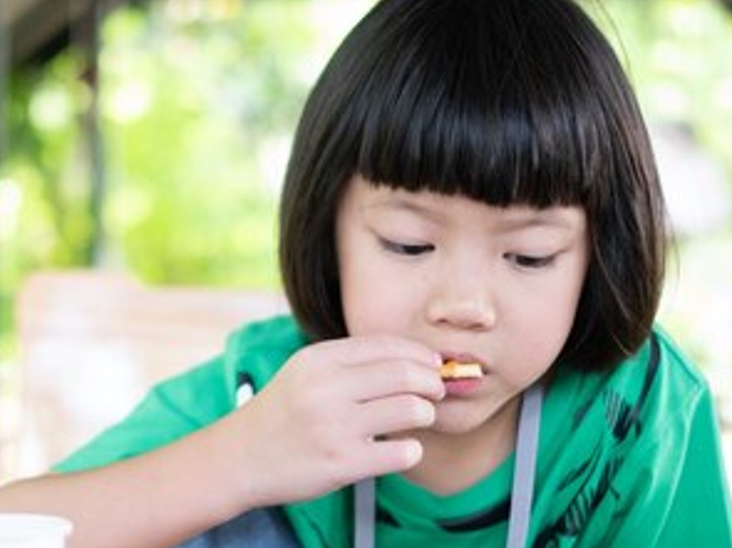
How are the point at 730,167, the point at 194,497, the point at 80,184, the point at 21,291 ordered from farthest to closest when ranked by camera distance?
1. the point at 730,167
2. the point at 80,184
3. the point at 21,291
4. the point at 194,497

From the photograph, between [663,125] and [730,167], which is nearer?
[663,125]

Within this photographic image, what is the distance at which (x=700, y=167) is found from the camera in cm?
1178

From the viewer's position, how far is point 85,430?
87.9 inches

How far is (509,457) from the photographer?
3.88ft

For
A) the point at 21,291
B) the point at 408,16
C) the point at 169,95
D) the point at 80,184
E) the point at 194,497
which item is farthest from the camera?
the point at 169,95

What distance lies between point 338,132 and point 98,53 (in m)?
9.87

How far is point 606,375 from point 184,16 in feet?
47.6

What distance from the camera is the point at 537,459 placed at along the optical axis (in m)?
1.16

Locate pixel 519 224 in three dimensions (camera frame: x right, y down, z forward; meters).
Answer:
(0.09, -0.03, 1.01)

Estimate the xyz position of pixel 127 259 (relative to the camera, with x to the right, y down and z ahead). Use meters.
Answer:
(-1.82, -0.11, 12.61)

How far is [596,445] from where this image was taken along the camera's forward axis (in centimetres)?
114

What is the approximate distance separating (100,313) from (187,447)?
4.26 feet

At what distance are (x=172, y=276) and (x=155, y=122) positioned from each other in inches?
50.6

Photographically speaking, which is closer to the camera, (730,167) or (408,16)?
(408,16)

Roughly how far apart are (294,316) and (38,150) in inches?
371

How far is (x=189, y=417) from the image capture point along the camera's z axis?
120cm

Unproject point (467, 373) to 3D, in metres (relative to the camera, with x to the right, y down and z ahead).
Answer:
(0.06, 0.06, 0.99)

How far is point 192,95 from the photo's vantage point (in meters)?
14.3

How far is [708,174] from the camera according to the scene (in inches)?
479

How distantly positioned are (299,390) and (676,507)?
1.14 feet

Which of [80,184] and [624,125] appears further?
[80,184]

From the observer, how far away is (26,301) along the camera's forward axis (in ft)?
7.38
